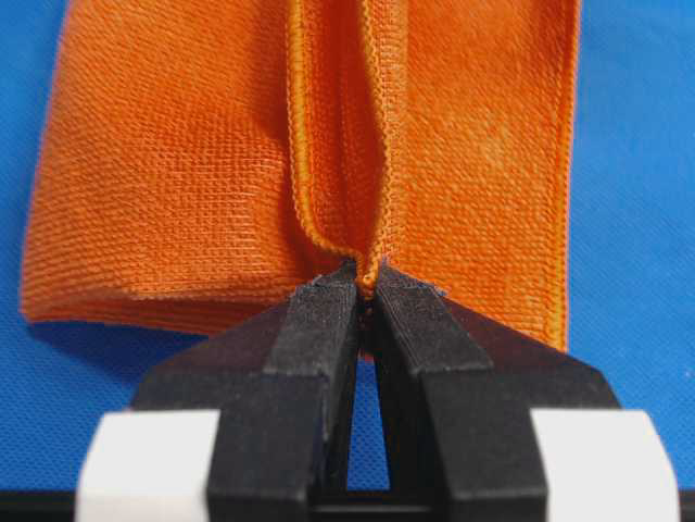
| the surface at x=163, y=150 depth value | 0.177 meters. |
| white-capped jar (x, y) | White-capped jar not visible. |
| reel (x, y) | Not in the image. |
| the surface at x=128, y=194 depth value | 0.174 meters. |
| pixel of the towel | x=163, y=185 |
